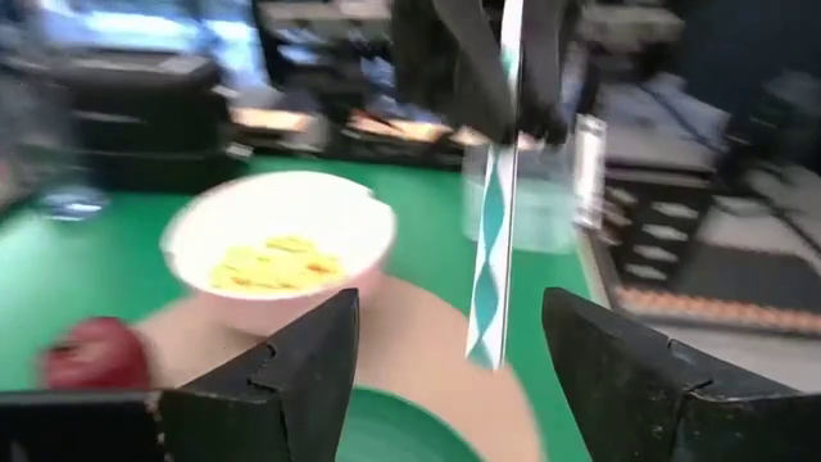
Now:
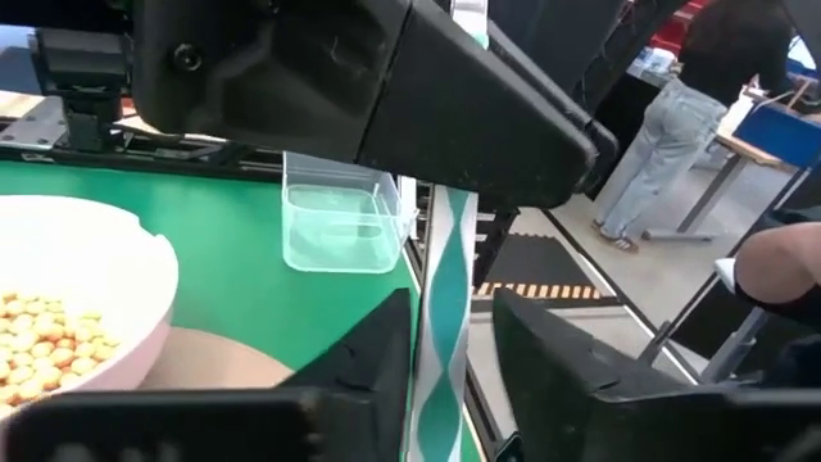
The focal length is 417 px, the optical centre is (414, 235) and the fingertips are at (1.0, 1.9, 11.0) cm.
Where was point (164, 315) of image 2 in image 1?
[377, 259]
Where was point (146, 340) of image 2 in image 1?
[360, 276]
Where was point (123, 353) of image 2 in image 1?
[342, 282]
